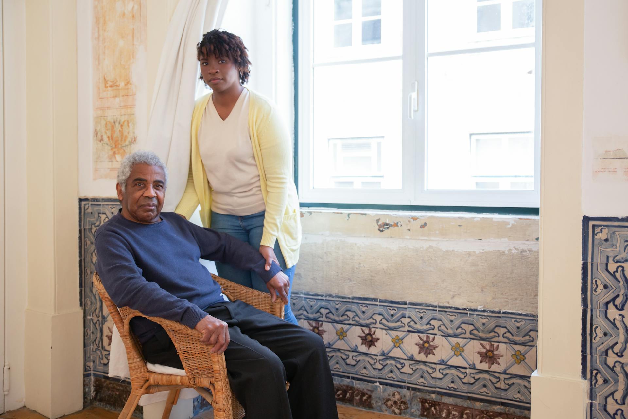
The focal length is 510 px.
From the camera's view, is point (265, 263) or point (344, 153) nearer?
point (265, 263)

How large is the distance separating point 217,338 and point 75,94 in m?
1.77

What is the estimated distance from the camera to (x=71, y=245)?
2.75 meters

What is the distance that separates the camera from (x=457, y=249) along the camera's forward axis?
8.02 ft

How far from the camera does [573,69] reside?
173 cm

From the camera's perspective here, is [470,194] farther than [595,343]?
Yes

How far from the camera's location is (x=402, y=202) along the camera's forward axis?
2.73m

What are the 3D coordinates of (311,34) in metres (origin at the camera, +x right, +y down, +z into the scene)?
(-0.01, -1.02, 2.98)

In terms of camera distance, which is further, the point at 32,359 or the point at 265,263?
the point at 32,359

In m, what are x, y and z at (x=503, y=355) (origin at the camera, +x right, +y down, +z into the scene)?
(0.87, 0.67, 2.35)

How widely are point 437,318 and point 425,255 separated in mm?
306

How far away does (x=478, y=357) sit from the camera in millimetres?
2398

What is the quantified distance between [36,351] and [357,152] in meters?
2.03

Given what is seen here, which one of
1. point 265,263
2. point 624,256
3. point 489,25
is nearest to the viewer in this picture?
point 624,256

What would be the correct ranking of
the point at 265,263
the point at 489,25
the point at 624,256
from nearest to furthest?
the point at 624,256 → the point at 265,263 → the point at 489,25

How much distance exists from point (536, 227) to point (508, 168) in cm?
38

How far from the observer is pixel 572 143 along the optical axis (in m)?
1.74

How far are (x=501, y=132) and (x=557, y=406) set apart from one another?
4.38ft

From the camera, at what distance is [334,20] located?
2945 mm

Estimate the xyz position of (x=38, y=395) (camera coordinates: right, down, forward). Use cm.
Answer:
(-145, 98, 270)

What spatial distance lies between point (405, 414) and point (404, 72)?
1.75 m

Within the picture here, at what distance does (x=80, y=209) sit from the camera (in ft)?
9.14

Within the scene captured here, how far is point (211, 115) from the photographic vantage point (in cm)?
231
